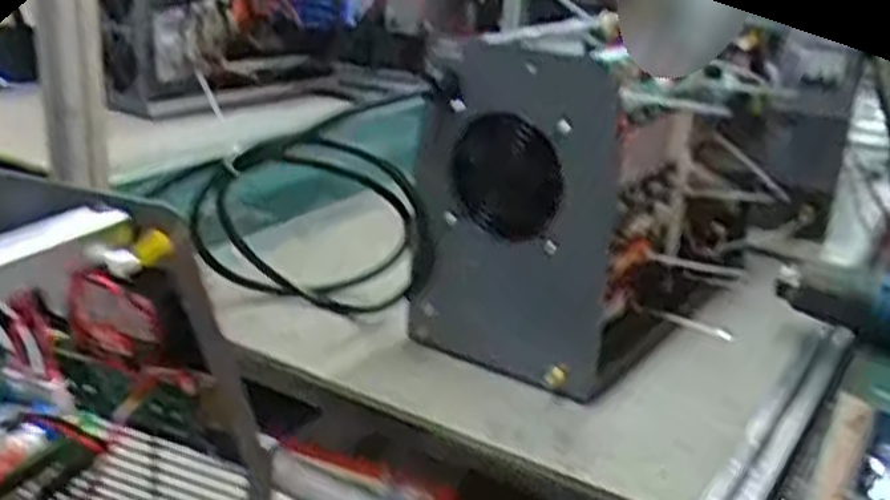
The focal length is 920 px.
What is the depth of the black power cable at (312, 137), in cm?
88.2
